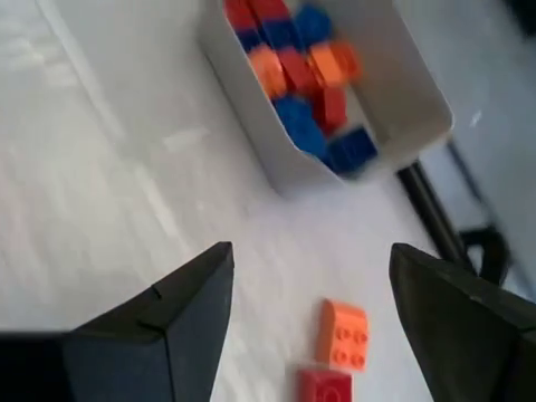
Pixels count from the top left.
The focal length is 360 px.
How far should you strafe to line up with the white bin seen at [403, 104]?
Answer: It comes to 0.101 metres right.
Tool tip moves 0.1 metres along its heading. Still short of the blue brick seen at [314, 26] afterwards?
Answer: Yes
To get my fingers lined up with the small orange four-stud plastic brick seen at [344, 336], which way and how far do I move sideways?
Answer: 0.042 metres right to line up with the small orange four-stud plastic brick seen at [344, 336].
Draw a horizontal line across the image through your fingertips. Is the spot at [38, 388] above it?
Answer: No.
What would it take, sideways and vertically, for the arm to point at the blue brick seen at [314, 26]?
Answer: It needs 0.024 metres right and 0.088 metres up.
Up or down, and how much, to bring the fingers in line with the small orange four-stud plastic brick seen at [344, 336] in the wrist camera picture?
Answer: It's 0.136 metres down.
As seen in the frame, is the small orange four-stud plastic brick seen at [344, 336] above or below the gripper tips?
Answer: In the frame, the small orange four-stud plastic brick seen at [344, 336] is below the gripper tips.
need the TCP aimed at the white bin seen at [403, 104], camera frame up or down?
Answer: That's a move up.
